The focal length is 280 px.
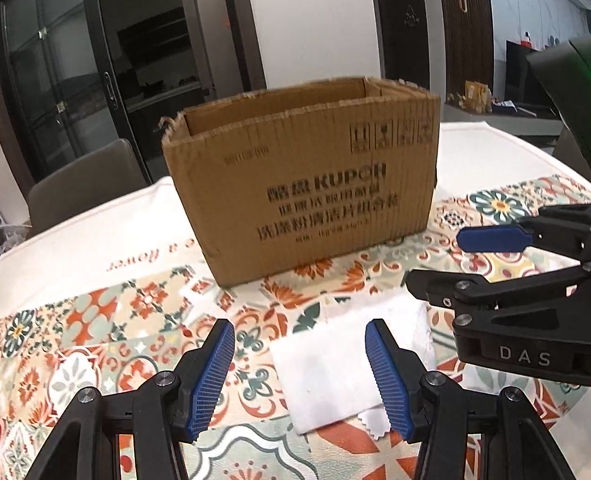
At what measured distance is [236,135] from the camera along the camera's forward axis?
0.180 meters

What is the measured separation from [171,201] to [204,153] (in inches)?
11.99

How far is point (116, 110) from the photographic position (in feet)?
3.628

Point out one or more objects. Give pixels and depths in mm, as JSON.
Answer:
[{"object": "open brown cardboard box", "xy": [307, 188], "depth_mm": 219}, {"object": "white folded cloth", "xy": [330, 367], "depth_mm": 188}]

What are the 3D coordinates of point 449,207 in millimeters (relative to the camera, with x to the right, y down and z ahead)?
(193, -42, 317)

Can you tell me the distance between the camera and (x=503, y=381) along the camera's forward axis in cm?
14.6

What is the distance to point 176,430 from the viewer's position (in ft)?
0.196

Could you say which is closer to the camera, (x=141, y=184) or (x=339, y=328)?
(x=339, y=328)

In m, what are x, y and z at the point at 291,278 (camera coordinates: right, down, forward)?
(-0.004, 0.037, 0.266)

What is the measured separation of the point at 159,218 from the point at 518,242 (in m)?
0.447

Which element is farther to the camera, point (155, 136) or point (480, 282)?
point (155, 136)

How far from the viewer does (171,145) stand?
0.173 meters

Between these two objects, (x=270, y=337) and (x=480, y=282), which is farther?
(x=270, y=337)

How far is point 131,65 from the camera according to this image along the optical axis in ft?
8.050

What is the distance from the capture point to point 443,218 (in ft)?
0.992

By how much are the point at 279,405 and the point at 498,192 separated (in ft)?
1.292

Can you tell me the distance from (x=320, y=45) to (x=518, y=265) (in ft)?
4.199

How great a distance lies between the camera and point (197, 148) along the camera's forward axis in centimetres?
17.8
